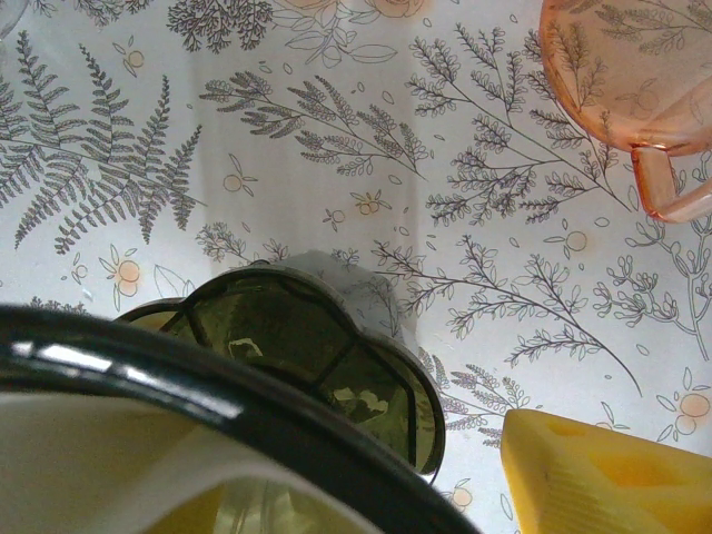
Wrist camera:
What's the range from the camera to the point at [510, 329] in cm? 20.0 cm
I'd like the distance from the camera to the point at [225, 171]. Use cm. 20.3 cm
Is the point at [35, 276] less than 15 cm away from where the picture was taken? no
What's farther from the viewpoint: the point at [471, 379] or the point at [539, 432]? the point at [471, 379]
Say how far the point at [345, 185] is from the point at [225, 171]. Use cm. 5.7 cm
